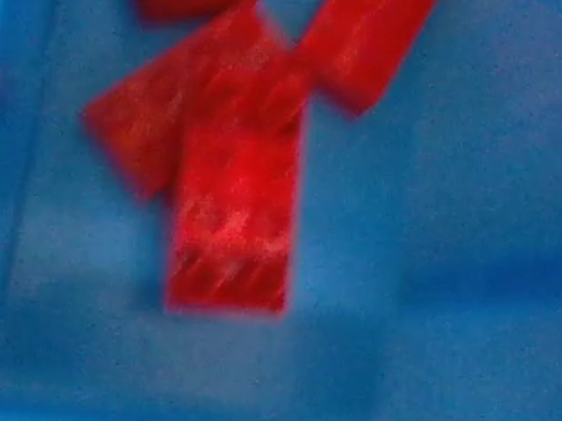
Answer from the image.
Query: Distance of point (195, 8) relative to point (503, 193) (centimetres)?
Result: roughly 11.0 centimetres
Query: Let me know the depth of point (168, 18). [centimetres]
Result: roughly 22.8 centimetres
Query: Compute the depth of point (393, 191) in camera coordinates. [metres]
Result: roughly 0.250 metres
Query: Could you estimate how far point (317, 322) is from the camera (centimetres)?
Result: roughly 23.4 centimetres
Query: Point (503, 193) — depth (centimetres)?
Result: roughly 19.8 centimetres
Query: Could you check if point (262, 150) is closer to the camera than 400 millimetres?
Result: yes
